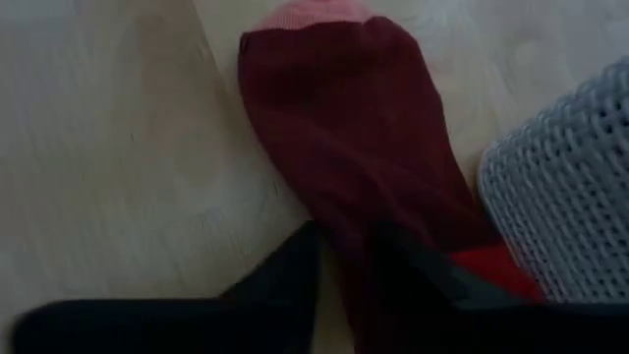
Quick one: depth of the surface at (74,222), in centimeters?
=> That's 10.3 cm.
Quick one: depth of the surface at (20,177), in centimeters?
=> That's 10.4 cm.
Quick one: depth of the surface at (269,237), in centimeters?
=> That's 11.4 cm.
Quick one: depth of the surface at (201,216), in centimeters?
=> That's 11.2 cm.
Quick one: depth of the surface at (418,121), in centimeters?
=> That's 12.0 cm.
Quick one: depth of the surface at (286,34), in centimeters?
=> That's 11.5 cm.
